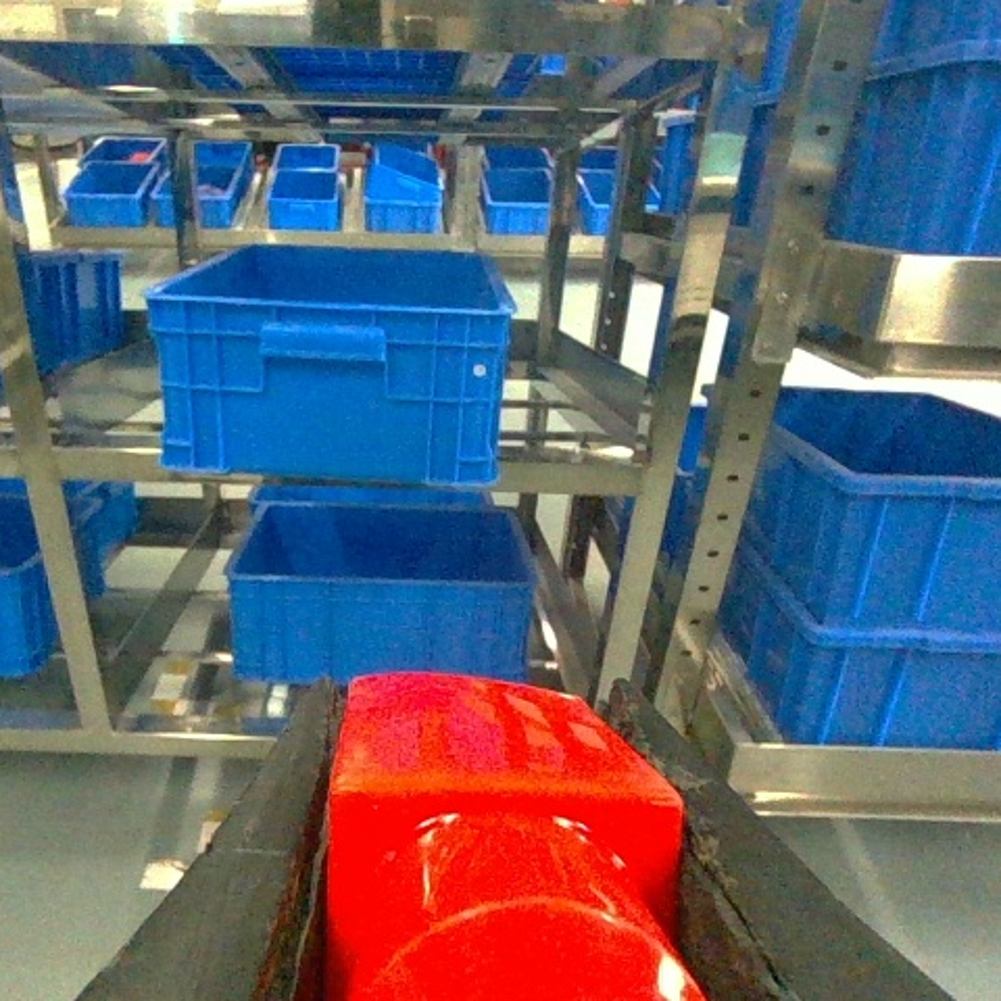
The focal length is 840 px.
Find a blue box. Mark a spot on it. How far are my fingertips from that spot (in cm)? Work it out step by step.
Where the fingertips would meet: at (464, 712), depth ≈ 10.1 cm
Blue box: at (340, 363), depth ≈ 72.3 cm
Ahead = object depth − fingertip depth = 72.3 − 10.1 = 62.2 cm
Right of the fingertips ≈ -5.1 cm
Down from the fingertips ≈ -16.0 cm
Straight-line distance = √(ahead² + right² + down²) = √(62.2² + (-5.1)² + (-16.0)²) = 64.4 cm
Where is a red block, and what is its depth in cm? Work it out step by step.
Pixel: (507, 835)
Edges: (330, 837), (680, 837)
Apparent span = 680 − 330 = 350 px
True span ≈ 3.1 cm
Depth = focal length × true span / apparent span = 840 × 3.1 / 350 = 7.4 cm
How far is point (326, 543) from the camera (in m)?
1.422
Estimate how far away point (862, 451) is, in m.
1.268
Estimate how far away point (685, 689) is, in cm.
106.9
